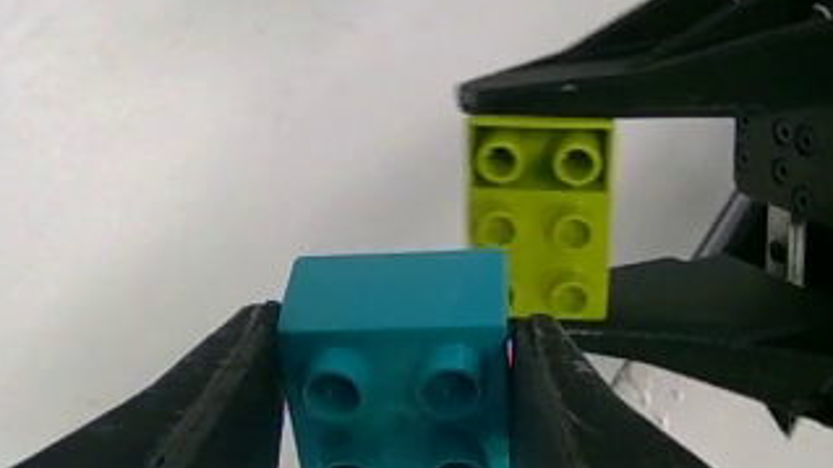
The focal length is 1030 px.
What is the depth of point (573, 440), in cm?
9.5
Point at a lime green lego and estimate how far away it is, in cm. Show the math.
Position in the image: (536, 168)
Opposite edges: (468, 218), (609, 218)
Apparent size = 609 - 468 = 141 px
Physical size ~ 3.0 cm
Depth = focal length * physical size / apparent size = 1030 * 3.0 / 141 = 21.9 cm
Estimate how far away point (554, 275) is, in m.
0.227
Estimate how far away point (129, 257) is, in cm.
37.2
